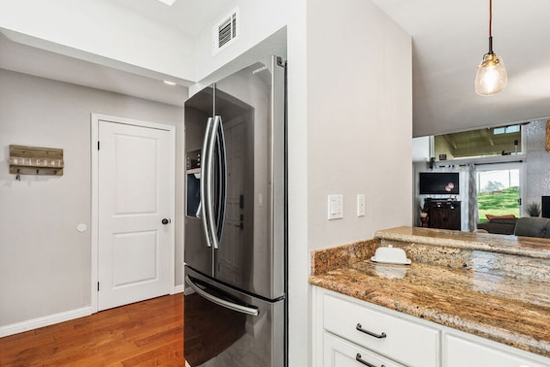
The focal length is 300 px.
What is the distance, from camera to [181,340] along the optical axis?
8.22 feet

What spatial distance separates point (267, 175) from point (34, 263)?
8.70 ft

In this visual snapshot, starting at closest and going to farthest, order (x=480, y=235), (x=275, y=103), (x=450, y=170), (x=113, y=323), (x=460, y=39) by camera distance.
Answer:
(x=275, y=103), (x=480, y=235), (x=460, y=39), (x=113, y=323), (x=450, y=170)

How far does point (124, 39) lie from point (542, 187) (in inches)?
320

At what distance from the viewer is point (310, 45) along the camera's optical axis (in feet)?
4.55

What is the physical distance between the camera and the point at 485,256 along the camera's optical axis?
4.61 feet

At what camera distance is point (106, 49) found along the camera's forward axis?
5.94 ft

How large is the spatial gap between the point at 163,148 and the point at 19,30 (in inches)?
79.9

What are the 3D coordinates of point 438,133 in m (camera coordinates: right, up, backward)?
(2.74, 0.83, -5.01)

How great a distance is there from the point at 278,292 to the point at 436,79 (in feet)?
8.11

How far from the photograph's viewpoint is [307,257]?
1346 millimetres

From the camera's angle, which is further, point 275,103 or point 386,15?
point 386,15

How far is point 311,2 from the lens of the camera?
1.40 m

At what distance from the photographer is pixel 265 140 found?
54.5 inches

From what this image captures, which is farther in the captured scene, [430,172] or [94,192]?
[430,172]

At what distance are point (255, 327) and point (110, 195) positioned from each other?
2441 millimetres

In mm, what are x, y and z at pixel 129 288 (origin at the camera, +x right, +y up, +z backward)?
(-1583, -1148, -3254)

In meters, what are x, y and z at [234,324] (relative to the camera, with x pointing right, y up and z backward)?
(-0.21, -0.73, -1.54)

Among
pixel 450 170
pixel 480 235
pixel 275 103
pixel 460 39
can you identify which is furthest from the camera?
pixel 450 170

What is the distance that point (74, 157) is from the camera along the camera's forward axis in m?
2.96

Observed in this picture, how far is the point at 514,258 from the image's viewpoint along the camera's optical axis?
1327 millimetres

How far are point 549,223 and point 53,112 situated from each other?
5.05 metres

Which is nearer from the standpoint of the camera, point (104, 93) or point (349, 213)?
point (349, 213)
